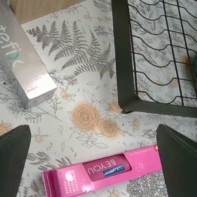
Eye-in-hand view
Query: Is the pink toothpaste near column 103, row 173 less than 40 cm away from the gripper tips or not? Return a boolean.
Result: true
